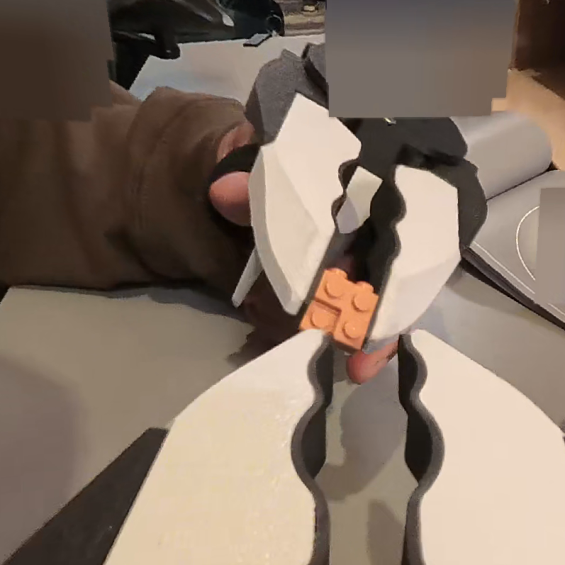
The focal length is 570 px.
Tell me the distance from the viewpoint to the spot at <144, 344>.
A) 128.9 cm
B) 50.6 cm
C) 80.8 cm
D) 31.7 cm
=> D
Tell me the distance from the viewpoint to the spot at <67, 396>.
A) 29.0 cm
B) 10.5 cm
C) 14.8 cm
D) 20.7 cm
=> A
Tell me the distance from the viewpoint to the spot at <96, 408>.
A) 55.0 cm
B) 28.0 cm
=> B
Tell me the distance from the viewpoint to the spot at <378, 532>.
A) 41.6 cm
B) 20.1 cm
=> B
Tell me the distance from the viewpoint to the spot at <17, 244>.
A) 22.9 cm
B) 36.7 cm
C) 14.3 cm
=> B
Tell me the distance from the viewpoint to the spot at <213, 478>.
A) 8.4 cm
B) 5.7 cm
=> A
